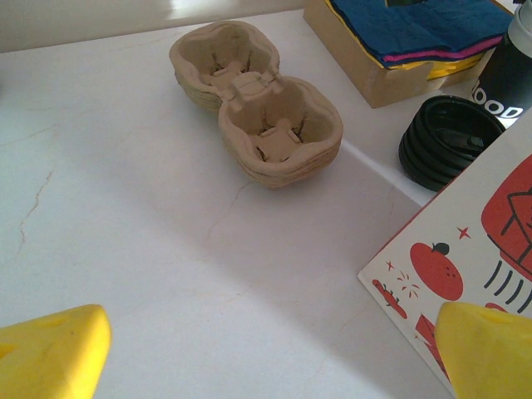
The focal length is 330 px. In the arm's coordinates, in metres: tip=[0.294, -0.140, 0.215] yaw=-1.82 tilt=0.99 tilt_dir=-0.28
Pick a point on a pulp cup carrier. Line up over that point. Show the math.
Pulp cup carrier: at (256, 101)
Spot straight below the gripper: (262, 369)
Offset right in the picture ~ -0.007 m
Offset up in the picture ~ 0.231 m
Picture right, in the arm's axes = (cos(yaw), sin(yaw)) = (cos(-1.82), sin(-1.82)) = (-0.247, -0.969)
Picture up, in the arm's axes = (-sin(yaw), cos(yaw)) = (0.969, -0.247)
Move = offset right * picture right + offset up * picture up = -0.007 * (-0.247, -0.969) + 0.231 * (0.969, -0.247) = (0.226, -0.050) m
Target = tip + move = (0.294, -0.140) + (0.226, -0.050) = (0.520, -0.190) m
Length of the move = sqrt(0.226**2 + (-0.050)**2) = 0.231 m
Lined up already (within 0.02 m)? 0.231 >= 0.02, so no
